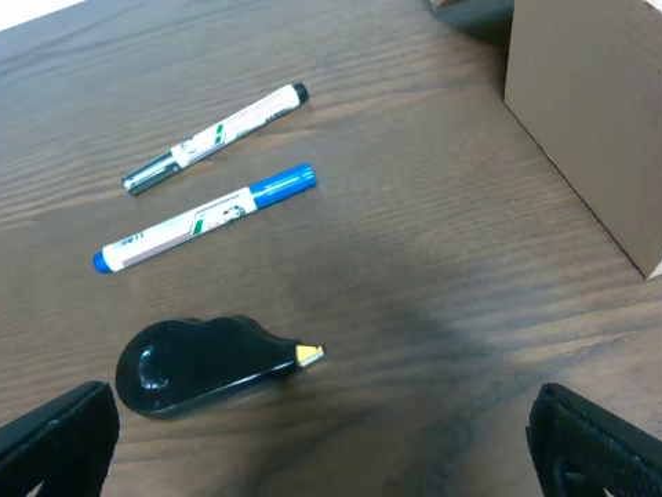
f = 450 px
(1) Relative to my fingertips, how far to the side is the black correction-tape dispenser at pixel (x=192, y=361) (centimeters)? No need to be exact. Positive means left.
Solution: 6
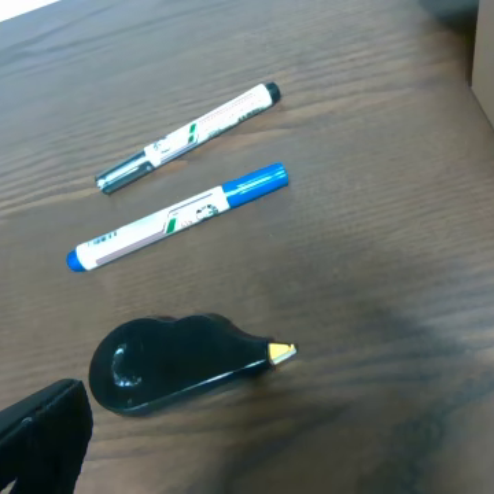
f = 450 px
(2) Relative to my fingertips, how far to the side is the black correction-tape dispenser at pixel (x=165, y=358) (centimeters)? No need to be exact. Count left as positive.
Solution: 6
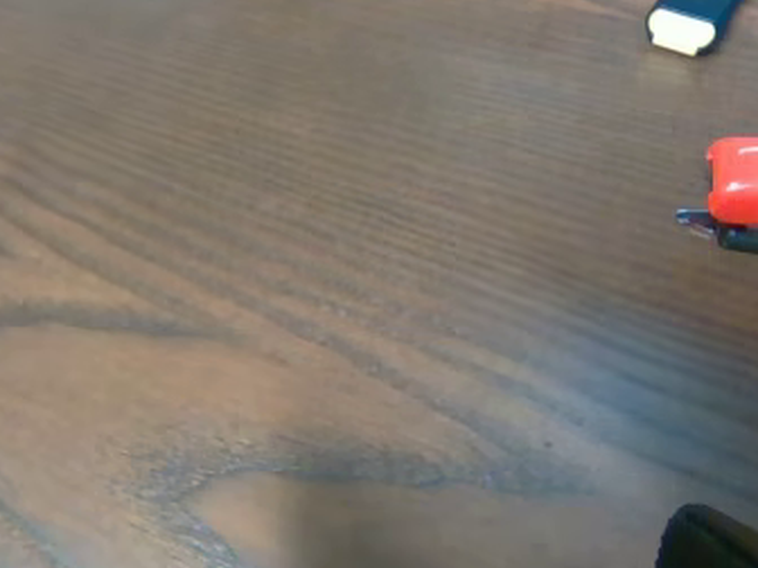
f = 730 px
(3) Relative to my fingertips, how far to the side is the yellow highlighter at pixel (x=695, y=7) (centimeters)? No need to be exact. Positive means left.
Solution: -13
